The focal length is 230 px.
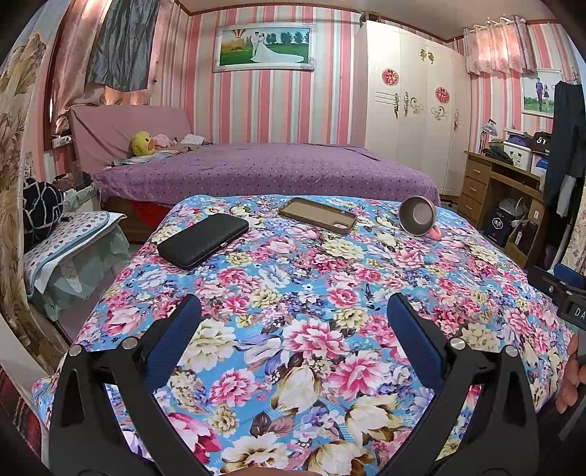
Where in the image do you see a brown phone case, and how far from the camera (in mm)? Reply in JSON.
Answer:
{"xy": [316, 214], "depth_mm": 453}

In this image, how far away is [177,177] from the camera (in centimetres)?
102.0

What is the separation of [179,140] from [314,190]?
214.7cm

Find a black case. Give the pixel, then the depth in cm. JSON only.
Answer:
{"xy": [203, 240], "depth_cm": 33.1}

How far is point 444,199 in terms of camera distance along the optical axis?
2475 millimetres

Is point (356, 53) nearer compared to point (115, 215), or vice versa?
point (115, 215)

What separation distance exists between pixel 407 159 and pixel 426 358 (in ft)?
9.012

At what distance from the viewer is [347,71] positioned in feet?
7.798

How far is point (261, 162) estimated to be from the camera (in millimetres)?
1155

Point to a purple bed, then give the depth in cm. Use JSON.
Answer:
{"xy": [264, 168], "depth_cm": 105.1}

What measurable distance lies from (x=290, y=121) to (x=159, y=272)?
112.63 inches

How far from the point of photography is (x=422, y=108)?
2.040m

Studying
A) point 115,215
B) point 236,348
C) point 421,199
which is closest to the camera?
point 236,348

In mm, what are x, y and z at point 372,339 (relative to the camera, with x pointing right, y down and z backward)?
(79, 105, -197)

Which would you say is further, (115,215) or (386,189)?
(386,189)

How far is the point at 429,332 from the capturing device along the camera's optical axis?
6.9 centimetres

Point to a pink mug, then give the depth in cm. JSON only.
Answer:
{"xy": [418, 219], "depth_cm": 40.9}

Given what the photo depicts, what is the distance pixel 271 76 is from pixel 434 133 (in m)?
2.162

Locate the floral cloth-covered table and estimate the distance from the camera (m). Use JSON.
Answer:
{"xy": [311, 329], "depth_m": 0.209}

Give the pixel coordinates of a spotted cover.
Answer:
[69, 234]

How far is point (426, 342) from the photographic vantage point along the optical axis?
0.066 metres

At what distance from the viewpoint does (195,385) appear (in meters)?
0.142

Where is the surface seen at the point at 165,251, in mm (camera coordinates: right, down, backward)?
(-187, 27, -295)
